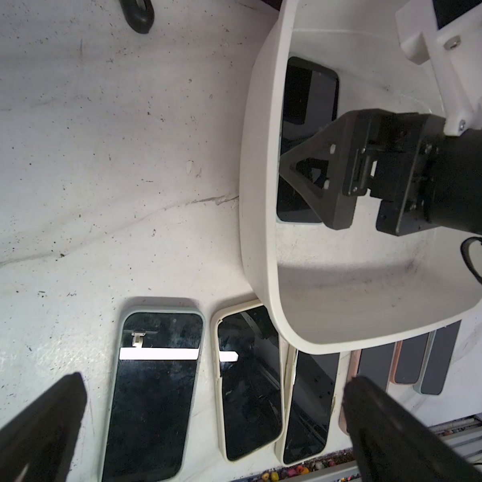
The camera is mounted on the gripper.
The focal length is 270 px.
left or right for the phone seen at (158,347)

Left.

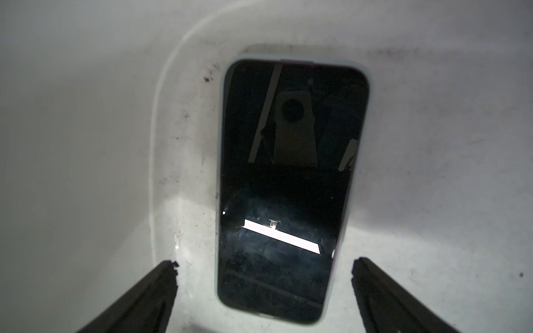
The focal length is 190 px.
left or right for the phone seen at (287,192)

Right.

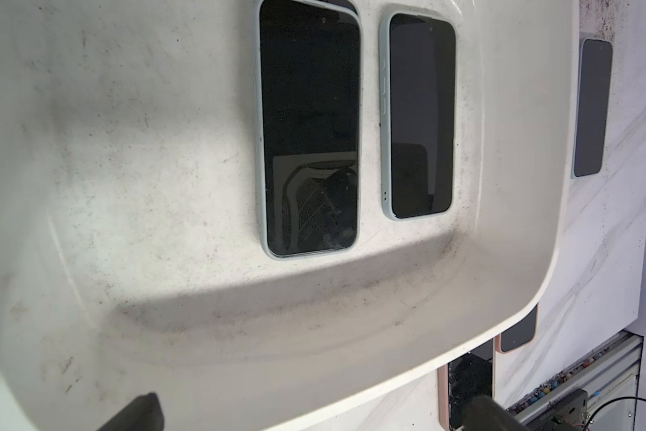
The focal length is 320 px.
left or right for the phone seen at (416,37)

Right.

